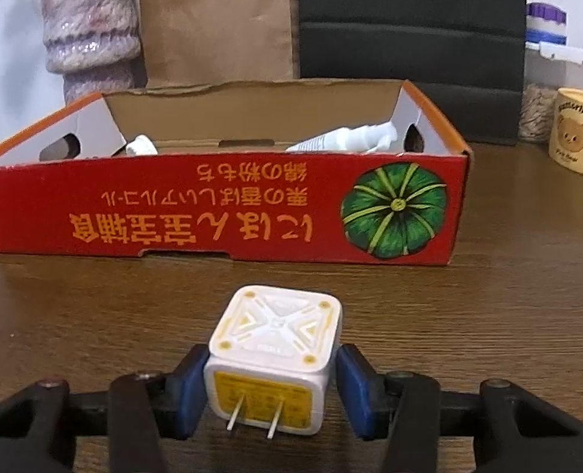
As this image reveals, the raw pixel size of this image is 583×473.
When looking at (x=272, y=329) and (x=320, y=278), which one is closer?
(x=272, y=329)

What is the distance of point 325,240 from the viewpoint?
0.253 m

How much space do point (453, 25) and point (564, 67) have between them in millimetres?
145

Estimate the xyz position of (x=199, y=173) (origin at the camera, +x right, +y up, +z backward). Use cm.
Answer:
(-4.9, 3.4, -23.6)

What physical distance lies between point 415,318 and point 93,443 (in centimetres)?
16.1

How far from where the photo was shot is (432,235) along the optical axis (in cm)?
24.5

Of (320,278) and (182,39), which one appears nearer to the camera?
(320,278)

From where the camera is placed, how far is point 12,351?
0.197 meters

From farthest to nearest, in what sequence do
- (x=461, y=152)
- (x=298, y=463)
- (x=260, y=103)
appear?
(x=260, y=103)
(x=461, y=152)
(x=298, y=463)

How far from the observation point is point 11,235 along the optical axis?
272mm

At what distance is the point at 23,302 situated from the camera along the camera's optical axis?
0.767ft

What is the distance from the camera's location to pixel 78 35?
46.0cm

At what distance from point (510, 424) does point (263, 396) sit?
0.072m

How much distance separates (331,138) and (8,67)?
63.8cm

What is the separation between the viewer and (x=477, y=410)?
0.087 m

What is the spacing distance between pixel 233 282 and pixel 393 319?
9.1cm

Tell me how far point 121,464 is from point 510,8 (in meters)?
0.511

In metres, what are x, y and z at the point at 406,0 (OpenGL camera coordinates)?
(0.124, 0.252, -0.415)

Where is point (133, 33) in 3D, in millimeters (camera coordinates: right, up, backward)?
(-205, 269, -517)

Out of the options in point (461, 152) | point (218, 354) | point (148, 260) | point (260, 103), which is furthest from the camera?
point (260, 103)

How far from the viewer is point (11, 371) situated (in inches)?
7.27

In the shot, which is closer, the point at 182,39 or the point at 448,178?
the point at 448,178

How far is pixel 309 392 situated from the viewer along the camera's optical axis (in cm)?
11.8
